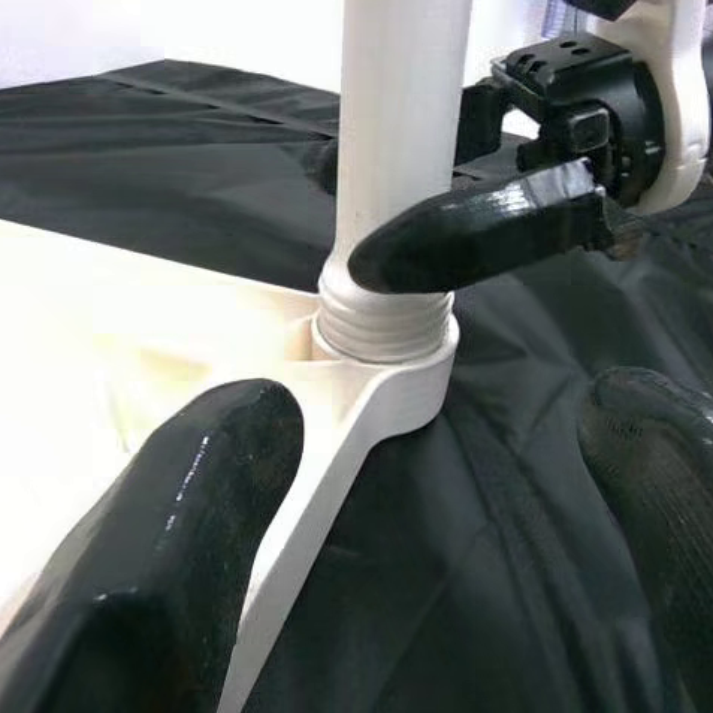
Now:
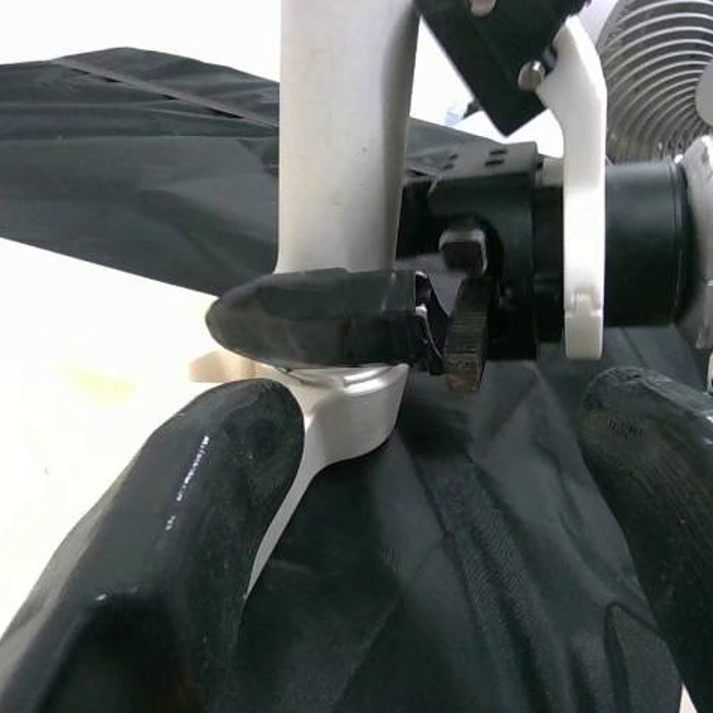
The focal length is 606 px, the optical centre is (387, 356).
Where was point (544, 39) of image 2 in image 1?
moved
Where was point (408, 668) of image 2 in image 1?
[456, 649]
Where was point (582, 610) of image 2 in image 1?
[627, 596]
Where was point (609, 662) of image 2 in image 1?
[655, 648]
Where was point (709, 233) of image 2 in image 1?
moved
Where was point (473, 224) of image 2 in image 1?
moved
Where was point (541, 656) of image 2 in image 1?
[587, 641]
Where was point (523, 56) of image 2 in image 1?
moved
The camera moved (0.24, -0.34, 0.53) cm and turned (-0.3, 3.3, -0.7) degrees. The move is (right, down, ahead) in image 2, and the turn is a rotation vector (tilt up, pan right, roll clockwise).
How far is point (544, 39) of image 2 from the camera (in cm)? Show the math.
Match in image 1: it moved, so can't triangulate
Depth ≈ 12.4 cm
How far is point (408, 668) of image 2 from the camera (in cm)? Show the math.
Match in image 1: (456, 649)
Lens distortion: small
Without the rotation = (456, 649) rotated by (0.3, -3.3, 0.7) degrees = (417, 644)
Parallax in y = 644 - 668 = -24 px
Pixels from centre = 644 - 356 = 288 px
Depth = (focal length · move down - pixels from centre · move ahead) / parallax = (606 · (-0.34) - 288 · 0.53) / (-24) = (-206.04 - 152.64) / (-24) = -358.68 / (-24) = 14.9 cm
